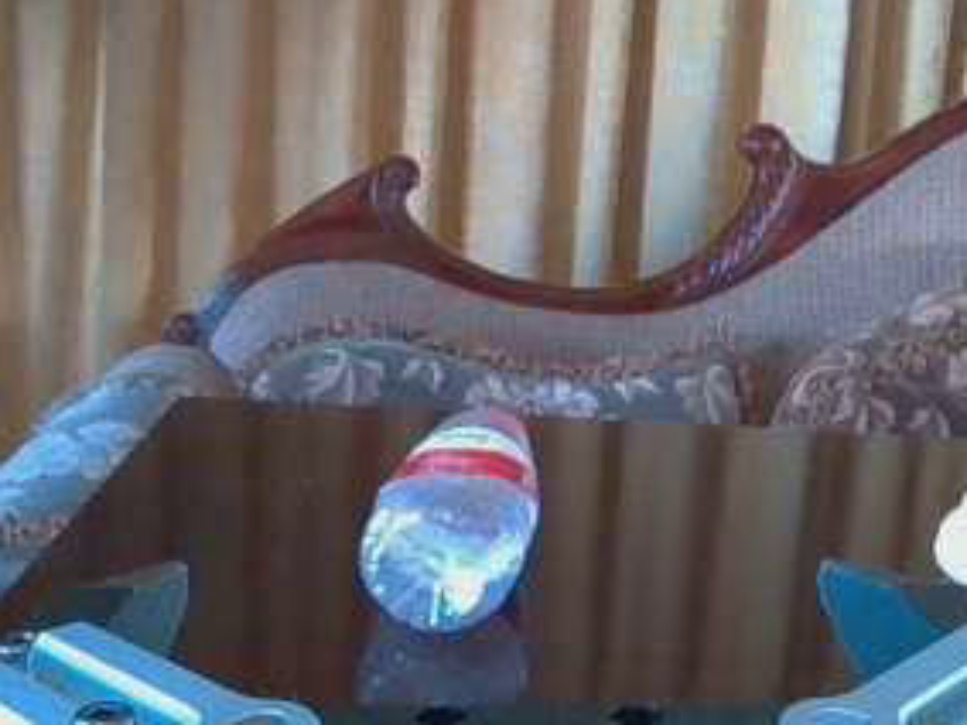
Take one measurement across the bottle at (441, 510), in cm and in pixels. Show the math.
Actual size ≈ 6.7 cm
Edge pixels: (388, 484), (528, 554)
Size in pixels = √((528 - 388)² + (554 - 484)²) = 157 px
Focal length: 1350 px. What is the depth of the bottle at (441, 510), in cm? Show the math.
Depth = focal length × actual size / size in pixels = 1350 × 6.7 / 157 = 57.6 cm
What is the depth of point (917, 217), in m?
2.038
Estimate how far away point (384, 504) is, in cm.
57.0
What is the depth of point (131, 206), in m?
2.646
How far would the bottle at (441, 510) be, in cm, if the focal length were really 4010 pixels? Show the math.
Depth = focal length × actual size / size in pixels = 4010 × 6.7 / 157 = 171.1 cm
